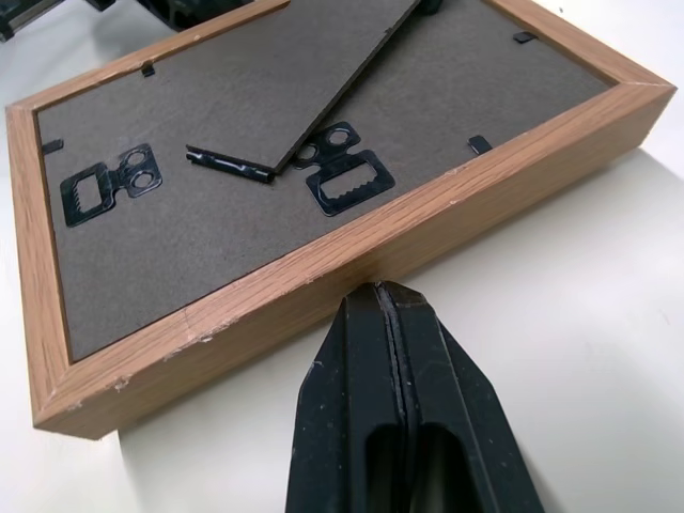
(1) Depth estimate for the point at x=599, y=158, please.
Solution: 11.1 cm
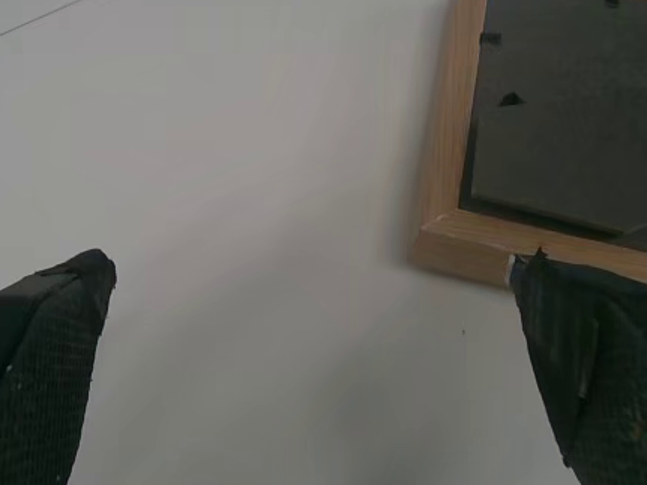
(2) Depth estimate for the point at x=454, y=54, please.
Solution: 18.4 cm
